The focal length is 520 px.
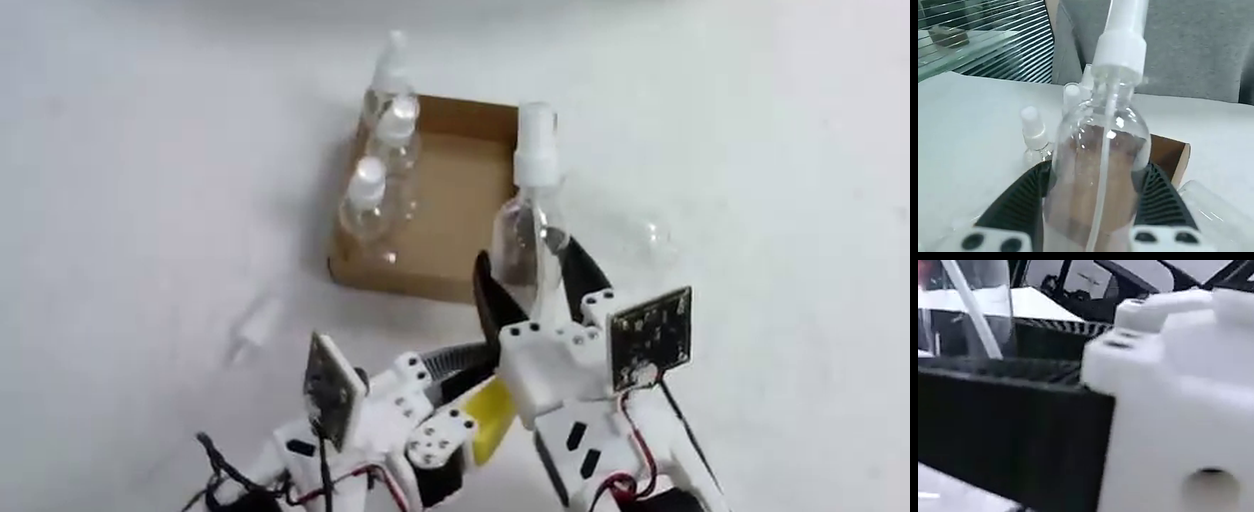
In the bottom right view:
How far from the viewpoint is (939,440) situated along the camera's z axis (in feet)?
0.334

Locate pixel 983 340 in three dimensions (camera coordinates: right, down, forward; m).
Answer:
(-0.025, -0.011, 0.130)

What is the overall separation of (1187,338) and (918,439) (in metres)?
0.057

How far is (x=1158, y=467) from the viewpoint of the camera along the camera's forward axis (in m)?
0.095

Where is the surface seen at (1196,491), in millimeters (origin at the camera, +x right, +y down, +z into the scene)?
(20, 19, 95)

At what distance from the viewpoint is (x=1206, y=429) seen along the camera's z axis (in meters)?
0.091

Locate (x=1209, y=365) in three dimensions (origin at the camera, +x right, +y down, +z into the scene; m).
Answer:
(0.023, -0.004, 0.100)

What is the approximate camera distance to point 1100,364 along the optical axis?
0.093 metres

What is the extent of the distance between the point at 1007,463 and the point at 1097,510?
0.019 metres

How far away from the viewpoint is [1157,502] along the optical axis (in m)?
0.097

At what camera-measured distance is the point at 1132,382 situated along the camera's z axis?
0.092m

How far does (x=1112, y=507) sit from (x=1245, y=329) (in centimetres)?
4.8

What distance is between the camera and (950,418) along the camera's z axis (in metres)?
0.100

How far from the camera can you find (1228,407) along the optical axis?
3.55 inches

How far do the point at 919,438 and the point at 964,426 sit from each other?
10mm

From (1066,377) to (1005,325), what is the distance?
4.2 cm

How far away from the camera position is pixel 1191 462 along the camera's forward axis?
3.67 inches
